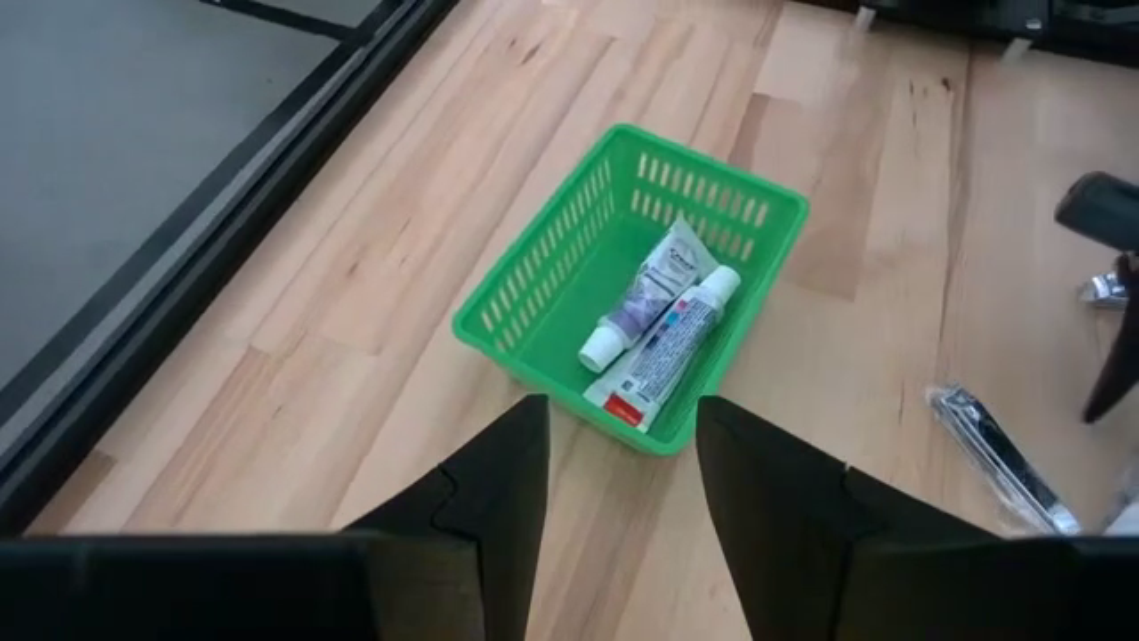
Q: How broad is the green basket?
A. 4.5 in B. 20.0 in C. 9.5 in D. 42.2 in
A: A
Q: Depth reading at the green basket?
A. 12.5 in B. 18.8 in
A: A
